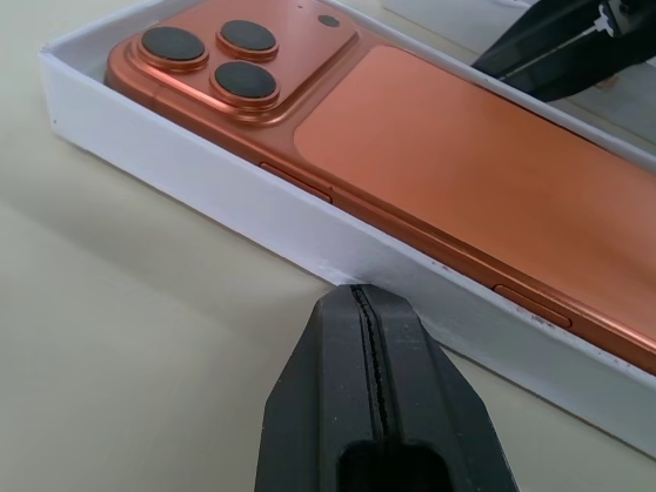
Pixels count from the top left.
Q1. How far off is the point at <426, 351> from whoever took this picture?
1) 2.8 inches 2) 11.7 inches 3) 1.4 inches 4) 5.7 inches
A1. 1

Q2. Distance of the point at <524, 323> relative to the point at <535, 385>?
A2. 0.8 inches

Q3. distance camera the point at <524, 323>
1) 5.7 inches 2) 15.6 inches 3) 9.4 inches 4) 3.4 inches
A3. 4

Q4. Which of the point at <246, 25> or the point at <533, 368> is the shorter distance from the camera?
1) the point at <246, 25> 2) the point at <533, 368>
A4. 2

